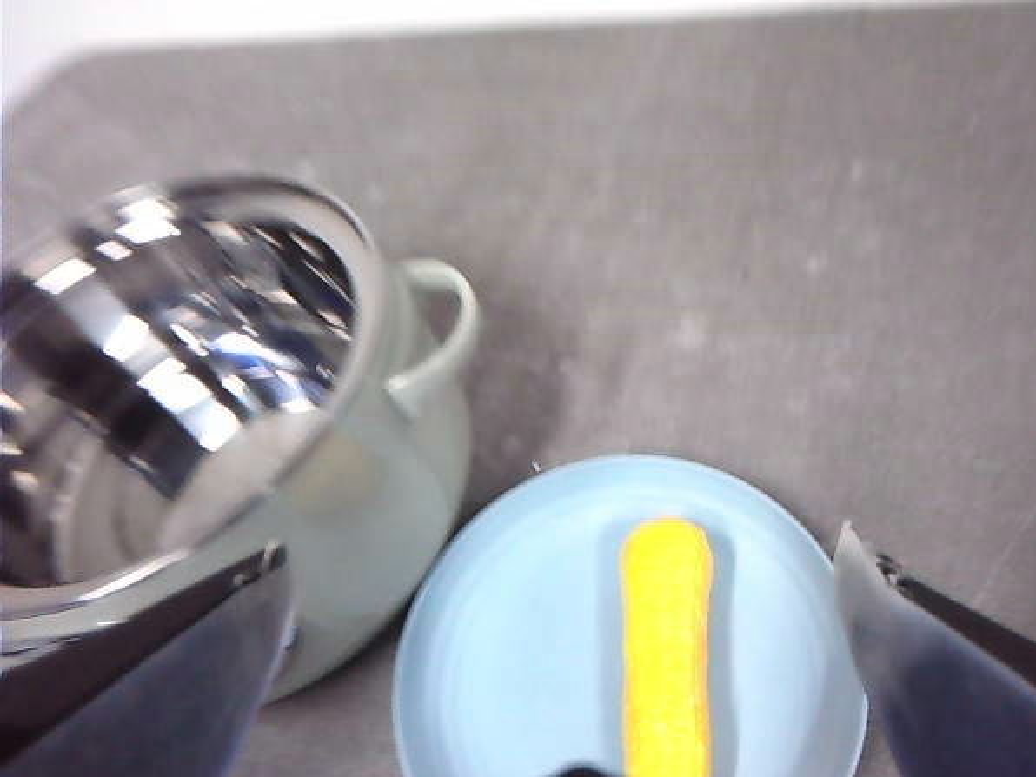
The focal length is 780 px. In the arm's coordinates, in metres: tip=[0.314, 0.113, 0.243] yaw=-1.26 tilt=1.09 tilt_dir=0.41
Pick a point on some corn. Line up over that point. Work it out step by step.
Corn: pixel (666, 555)
Where the gripper would land: below the image
Error right in the image ≈ 0.010 m
Error up in the image ≈ 0.108 m
Image right, in the arm's axes = (cos(yaw), sin(yaw)) = (cos(-1.26), sin(-1.26)) = (0.306, -0.952)
Image up, in the arm's axes = (-sin(yaw), cos(yaw)) = (0.952, 0.306)
Move = error right * image right + error up * image up = 0.010 * (0.306, -0.952) + 0.108 * (0.952, 0.306) = (0.106, 0.024) m
Goal = tip + move = (0.314, 0.113) + (0.106, 0.024) = (0.420, 0.137) m
Distance to move = sqrt(0.106^2 + 0.024^2) = 0.109 m
Lined up to begin with (within 0.02 m)? 0.109 >= 0.02, so no
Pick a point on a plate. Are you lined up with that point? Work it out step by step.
Plate: pixel (508, 673)
Where the gripper would land: below the image
Error right in the image ≈ -0.068 m
Error up in the image ≈ 0.076 m
Image right, in the arm's axes = (cos(yaw), sin(yaw)) = (cos(-1.26), sin(-1.26)) = (0.306, -0.952)
Image up, in the arm's axes = (-sin(yaw), cos(yaw)) = (0.952, 0.306)
Move = error right * image right + error up * image up = -0.068 * (0.306, -0.952) + 0.076 * (0.952, 0.306) = (0.052, 0.088) m
Goal = tip + move = (0.314, 0.113) + (0.052, 0.088) = (0.366, 0.201) m
Distance to move = sqrt(0.052^2 + 0.088^2) = 0.102 m
Lined up (within 0.02 m)? 0.102 >= 0.02, so no
